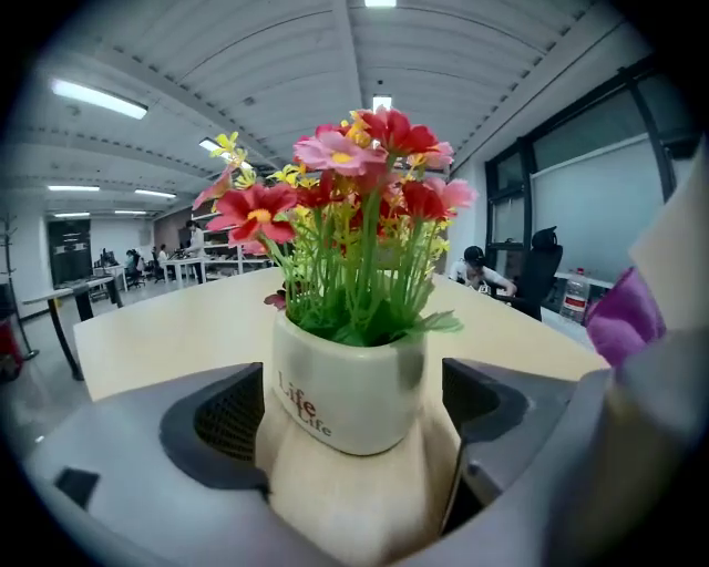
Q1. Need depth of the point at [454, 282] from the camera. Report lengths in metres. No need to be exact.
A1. about 0.65 m

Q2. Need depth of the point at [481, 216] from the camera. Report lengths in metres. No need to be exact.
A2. about 2.45 m

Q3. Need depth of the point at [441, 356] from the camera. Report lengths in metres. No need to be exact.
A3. about 0.20 m

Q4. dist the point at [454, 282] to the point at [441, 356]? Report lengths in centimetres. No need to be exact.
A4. about 55 cm

